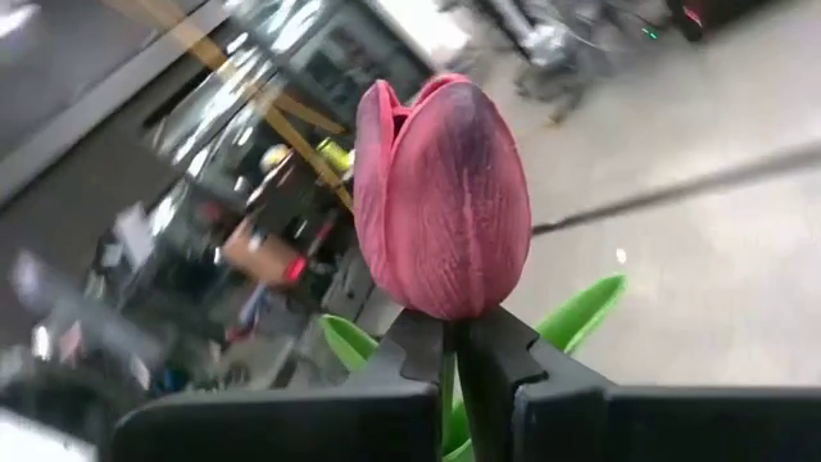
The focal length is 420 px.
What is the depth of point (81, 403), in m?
2.646
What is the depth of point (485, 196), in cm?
8.1
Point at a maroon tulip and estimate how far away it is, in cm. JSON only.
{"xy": [443, 205], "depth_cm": 8.2}
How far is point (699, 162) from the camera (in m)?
1.710
